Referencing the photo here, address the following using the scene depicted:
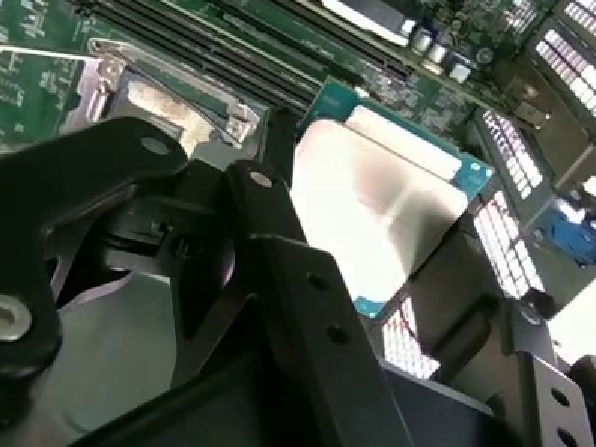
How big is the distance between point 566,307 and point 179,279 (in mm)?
142

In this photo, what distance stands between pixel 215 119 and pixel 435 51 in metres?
0.131

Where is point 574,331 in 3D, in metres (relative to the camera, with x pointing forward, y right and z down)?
(0.202, 0.095, 0.037)

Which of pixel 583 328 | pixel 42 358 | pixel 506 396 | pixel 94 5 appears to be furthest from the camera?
pixel 94 5

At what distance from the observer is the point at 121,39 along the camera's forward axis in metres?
0.306

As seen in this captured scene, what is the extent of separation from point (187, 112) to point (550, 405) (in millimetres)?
267

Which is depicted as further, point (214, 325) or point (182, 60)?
point (182, 60)

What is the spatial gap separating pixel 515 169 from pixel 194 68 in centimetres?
16.6

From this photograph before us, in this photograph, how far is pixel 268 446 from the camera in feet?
0.232

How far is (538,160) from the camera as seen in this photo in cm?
23.8

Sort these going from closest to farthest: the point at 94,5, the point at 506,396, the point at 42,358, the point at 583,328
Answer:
the point at 42,358, the point at 506,396, the point at 583,328, the point at 94,5

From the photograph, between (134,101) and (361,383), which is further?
(134,101)

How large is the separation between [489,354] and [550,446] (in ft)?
0.106

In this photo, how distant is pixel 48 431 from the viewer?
0.226 feet

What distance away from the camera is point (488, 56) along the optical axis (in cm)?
30.0

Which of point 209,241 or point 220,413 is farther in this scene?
point 209,241

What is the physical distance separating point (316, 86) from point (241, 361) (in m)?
0.248

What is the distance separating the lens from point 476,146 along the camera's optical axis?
0.329 m

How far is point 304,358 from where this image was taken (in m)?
0.075

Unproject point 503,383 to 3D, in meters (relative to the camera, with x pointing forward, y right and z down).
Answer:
(0.102, 0.036, 0.028)

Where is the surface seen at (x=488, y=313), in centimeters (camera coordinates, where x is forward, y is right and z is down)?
(12.6, 4.1, 1.9)

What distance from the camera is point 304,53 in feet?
0.991

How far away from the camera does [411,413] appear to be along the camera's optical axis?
0.281ft
